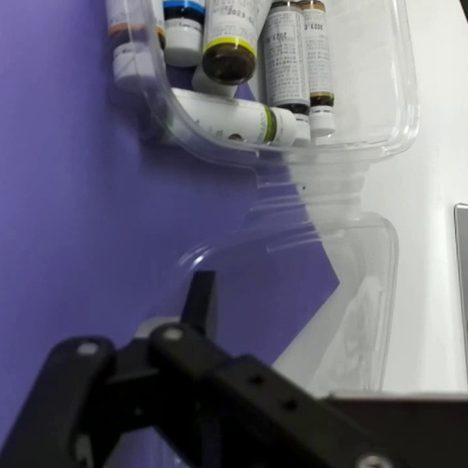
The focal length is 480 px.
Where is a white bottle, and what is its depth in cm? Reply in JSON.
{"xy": [285, 56], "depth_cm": 26.2}
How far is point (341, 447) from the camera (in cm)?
7.3
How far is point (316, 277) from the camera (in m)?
0.29
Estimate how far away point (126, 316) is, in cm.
20.3
